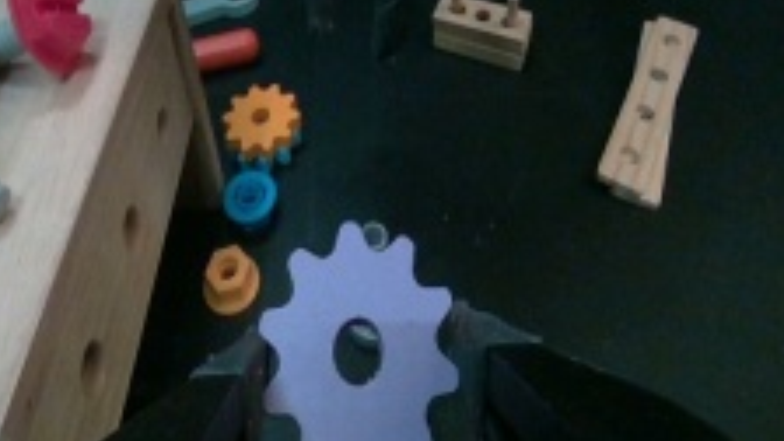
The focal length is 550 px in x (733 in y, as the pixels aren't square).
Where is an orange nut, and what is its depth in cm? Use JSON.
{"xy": [229, 278], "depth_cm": 33.5}
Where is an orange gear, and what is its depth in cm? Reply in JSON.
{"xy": [264, 124], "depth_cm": 37.7}
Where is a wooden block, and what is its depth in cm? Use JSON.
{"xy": [19, 358], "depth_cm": 16.3}
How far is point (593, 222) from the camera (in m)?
0.343
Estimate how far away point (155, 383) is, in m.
0.305
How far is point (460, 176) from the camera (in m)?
0.368
